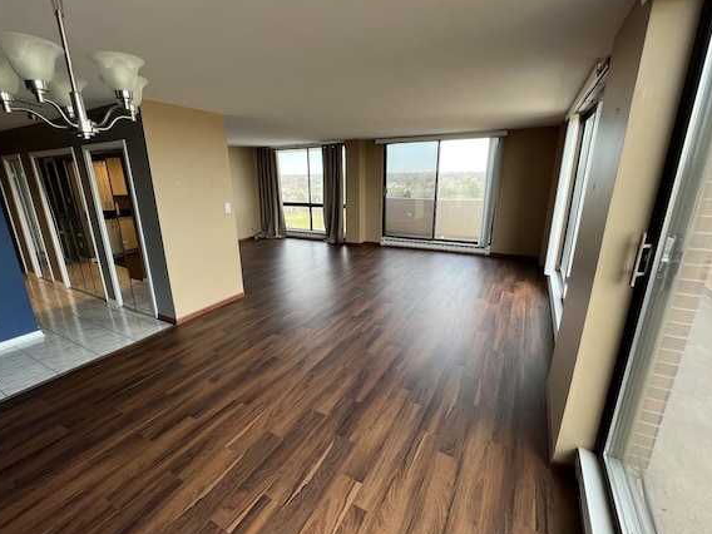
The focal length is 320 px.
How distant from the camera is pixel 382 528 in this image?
1426 mm

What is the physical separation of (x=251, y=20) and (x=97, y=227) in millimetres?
3516

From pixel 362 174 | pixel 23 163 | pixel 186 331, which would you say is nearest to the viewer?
pixel 186 331

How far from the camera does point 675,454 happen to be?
4.09 feet

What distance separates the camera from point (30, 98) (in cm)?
275

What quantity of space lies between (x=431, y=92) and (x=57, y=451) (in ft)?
12.4

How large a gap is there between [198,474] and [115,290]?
3308 millimetres

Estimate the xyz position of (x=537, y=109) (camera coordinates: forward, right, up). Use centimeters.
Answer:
(382, 211, 184)

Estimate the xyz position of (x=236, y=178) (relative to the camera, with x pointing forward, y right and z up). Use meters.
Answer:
(7.56, -2.91, 2.14)

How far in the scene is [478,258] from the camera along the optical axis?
19.7 feet

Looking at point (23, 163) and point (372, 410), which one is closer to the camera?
point (372, 410)

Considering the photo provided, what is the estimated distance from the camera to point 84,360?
9.06 feet

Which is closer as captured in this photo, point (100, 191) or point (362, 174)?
point (100, 191)

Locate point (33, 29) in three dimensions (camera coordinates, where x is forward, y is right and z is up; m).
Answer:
(1.47, -1.56, 1.14)

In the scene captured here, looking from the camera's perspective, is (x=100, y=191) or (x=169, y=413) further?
(x=100, y=191)

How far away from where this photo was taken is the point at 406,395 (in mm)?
2305

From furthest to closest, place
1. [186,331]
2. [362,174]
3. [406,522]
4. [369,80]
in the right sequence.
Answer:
[362,174] → [186,331] → [369,80] → [406,522]

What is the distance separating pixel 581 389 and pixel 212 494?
1.90m

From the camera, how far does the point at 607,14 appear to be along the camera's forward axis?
155 centimetres

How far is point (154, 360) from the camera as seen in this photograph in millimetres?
2761

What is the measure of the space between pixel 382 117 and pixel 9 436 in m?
4.48

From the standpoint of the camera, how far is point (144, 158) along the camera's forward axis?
2.97 metres

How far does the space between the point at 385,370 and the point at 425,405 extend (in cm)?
47
